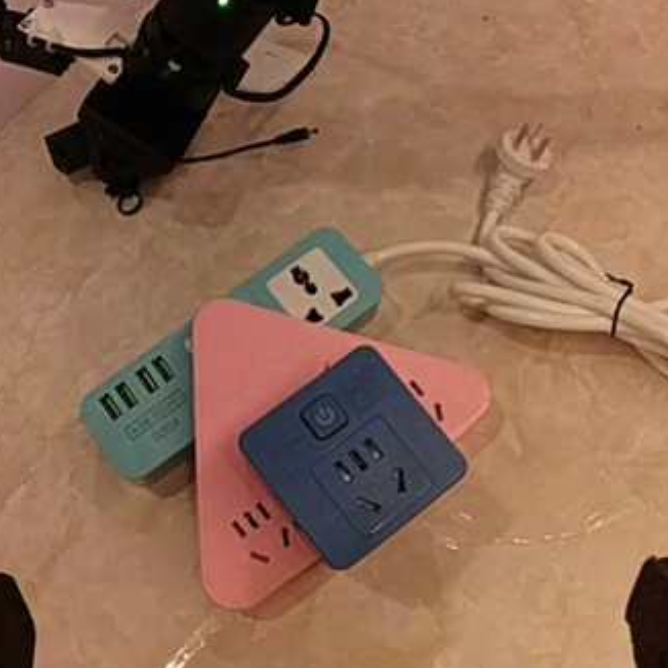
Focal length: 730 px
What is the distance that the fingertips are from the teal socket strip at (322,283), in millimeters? 266 mm
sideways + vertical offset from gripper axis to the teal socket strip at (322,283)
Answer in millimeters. right 2 mm, then down 83 mm
